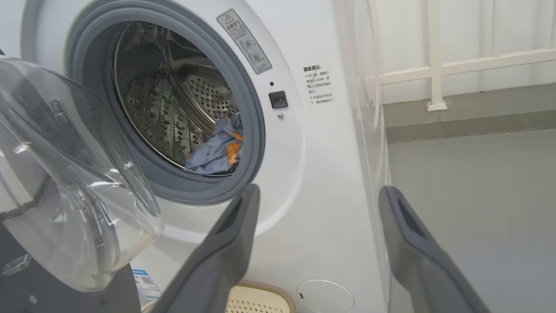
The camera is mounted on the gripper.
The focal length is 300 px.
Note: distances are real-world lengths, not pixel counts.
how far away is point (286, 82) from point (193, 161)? Looks like 29.8 centimetres.
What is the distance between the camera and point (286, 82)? Roughly 36.4 centimetres.
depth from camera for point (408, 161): Close to 94.2 centimetres.
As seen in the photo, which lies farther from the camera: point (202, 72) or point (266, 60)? Point (202, 72).
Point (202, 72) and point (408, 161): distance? roughly 67.6 centimetres
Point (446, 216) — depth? 70.4 centimetres.
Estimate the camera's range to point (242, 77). Estimated at 37.8 centimetres.
